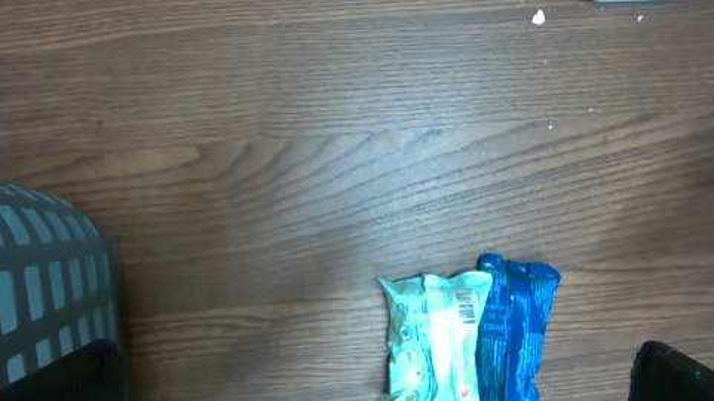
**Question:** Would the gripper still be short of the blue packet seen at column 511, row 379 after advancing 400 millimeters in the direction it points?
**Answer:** nope

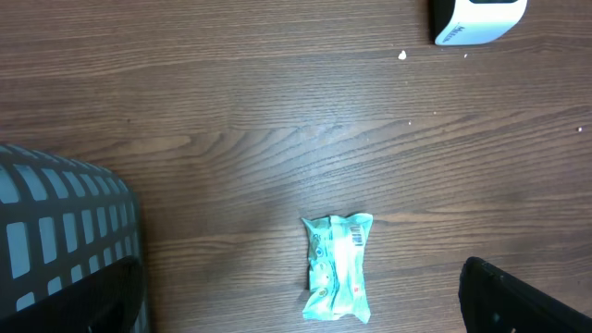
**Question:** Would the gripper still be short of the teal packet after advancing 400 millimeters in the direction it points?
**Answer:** nope

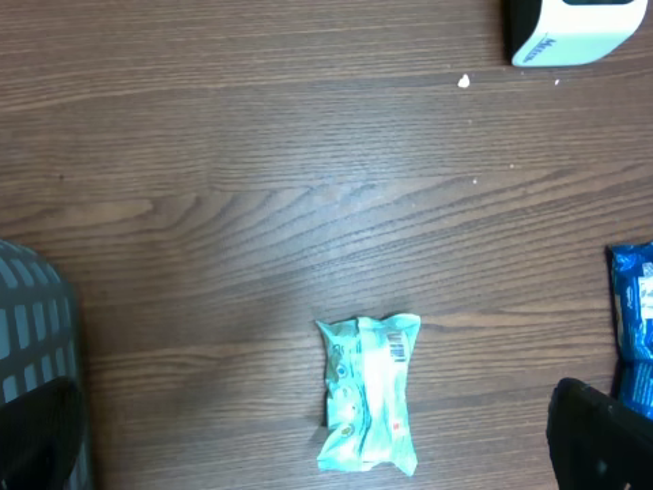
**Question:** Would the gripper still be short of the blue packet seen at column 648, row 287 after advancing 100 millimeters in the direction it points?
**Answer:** yep

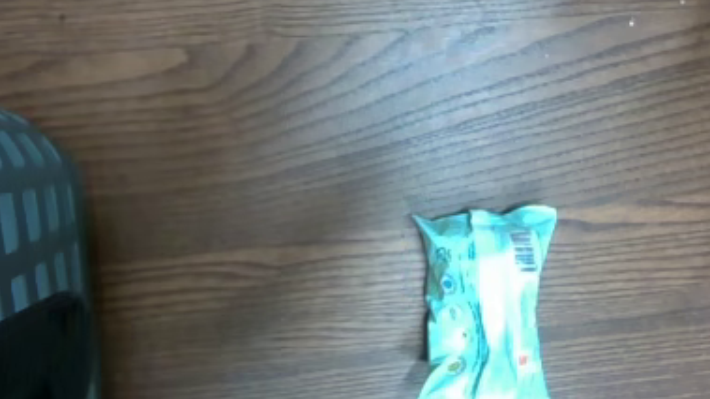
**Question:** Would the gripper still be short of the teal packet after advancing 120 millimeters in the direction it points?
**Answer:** yep

